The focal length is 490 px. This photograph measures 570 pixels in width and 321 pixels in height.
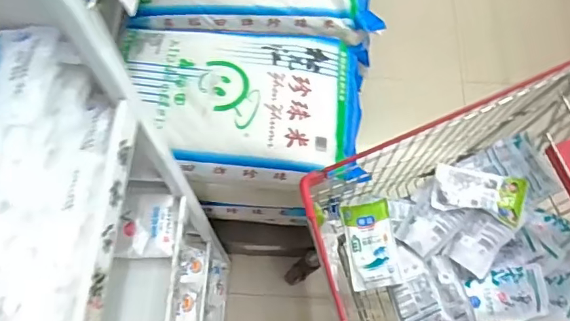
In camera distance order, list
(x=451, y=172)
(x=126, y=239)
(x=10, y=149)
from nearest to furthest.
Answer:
(x=10, y=149) < (x=126, y=239) < (x=451, y=172)

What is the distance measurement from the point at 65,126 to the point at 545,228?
945mm

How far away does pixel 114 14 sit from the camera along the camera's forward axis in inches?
29.19

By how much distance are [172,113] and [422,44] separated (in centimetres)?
129.1

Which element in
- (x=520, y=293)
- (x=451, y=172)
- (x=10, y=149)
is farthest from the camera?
(x=451, y=172)

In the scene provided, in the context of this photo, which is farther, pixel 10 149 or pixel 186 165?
pixel 186 165

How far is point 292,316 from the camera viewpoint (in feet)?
4.68

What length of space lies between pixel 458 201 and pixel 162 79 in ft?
2.27

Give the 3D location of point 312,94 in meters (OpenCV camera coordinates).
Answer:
(0.062, -0.147, 1.084)

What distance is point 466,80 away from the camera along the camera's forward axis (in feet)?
5.87

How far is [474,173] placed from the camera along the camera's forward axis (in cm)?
109.2

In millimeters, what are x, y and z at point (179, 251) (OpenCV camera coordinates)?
(-177, 152, 821)

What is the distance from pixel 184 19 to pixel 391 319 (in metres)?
0.82

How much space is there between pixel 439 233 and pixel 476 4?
46.10 inches

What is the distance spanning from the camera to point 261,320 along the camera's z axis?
4.696 ft

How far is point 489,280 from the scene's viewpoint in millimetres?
1006

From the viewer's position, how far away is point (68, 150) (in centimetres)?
50.6

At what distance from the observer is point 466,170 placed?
1102 mm

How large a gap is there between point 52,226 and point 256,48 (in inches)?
29.41

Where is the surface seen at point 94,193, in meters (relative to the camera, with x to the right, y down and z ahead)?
(-0.200, 0.035, 0.513)

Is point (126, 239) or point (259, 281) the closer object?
point (126, 239)

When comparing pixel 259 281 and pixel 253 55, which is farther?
pixel 259 281

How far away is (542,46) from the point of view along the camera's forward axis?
68.99 inches
